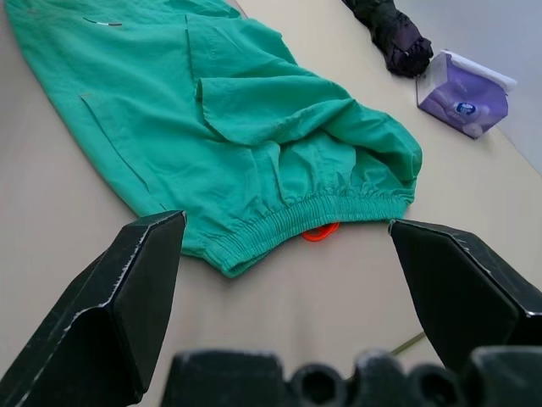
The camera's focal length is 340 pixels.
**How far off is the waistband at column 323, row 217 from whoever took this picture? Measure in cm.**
30.8

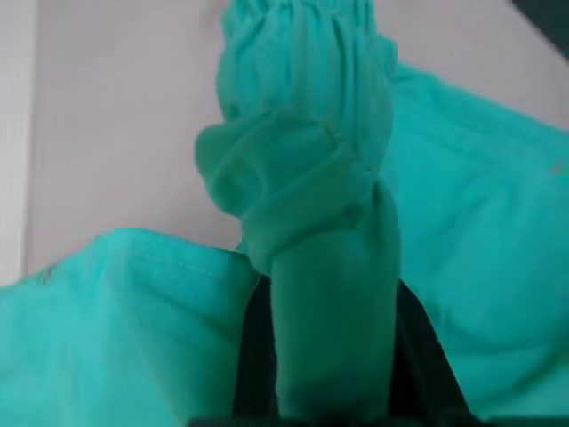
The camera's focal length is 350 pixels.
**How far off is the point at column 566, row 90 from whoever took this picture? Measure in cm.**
22.3

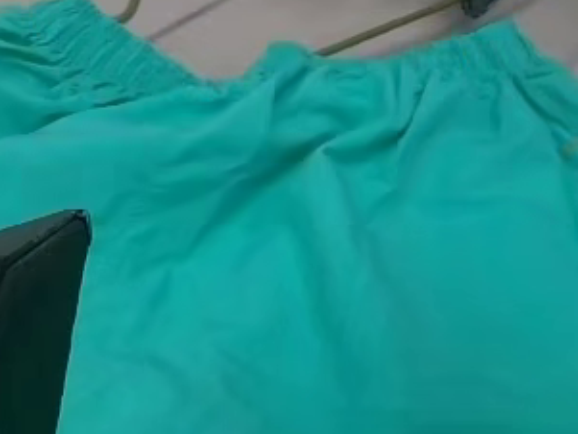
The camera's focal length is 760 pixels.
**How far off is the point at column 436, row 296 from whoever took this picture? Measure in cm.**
27.0

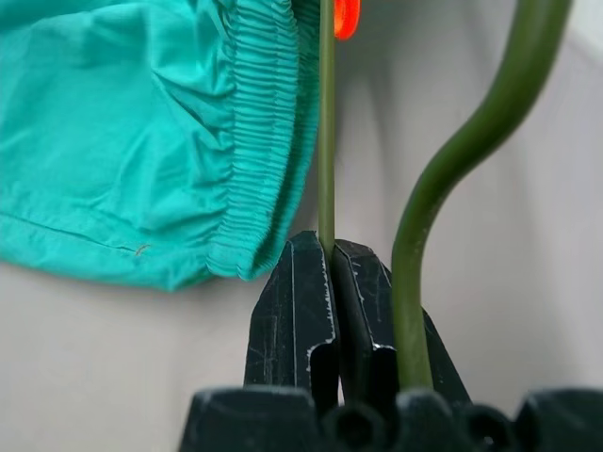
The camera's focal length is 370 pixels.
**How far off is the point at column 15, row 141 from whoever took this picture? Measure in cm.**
19.4

